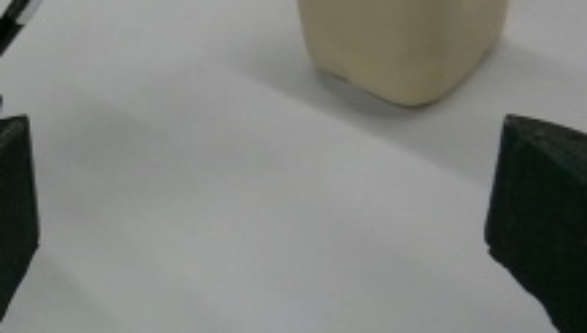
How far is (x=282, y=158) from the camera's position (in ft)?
0.93

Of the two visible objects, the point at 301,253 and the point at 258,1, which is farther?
the point at 258,1

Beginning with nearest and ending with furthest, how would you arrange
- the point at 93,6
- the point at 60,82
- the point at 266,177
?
1. the point at 266,177
2. the point at 60,82
3. the point at 93,6

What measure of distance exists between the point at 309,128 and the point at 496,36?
9.9 cm

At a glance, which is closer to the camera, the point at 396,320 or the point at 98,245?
the point at 396,320

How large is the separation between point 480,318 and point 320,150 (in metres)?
0.10

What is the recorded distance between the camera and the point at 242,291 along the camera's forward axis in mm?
241

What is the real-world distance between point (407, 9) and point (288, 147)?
87 mm

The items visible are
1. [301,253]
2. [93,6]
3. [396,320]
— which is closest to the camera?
[396,320]

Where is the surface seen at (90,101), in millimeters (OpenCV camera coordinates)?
(-120, -38, 333)

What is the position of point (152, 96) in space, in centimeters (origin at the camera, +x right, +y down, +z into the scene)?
(-8.0, -4.0, 32.7)

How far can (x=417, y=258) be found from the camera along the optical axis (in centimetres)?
24.0

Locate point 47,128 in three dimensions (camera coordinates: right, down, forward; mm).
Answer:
(-142, -21, 323)

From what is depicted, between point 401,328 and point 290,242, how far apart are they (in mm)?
56

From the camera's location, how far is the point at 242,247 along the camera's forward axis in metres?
0.25

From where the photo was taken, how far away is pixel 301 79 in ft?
1.04

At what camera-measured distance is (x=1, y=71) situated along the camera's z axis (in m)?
0.37

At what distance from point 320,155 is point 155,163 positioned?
0.08 m

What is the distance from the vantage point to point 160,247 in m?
0.26

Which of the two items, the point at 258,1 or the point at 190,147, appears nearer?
the point at 190,147

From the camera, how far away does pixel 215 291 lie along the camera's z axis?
242 mm

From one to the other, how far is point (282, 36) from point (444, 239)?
0.522 feet

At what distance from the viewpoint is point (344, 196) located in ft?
0.87
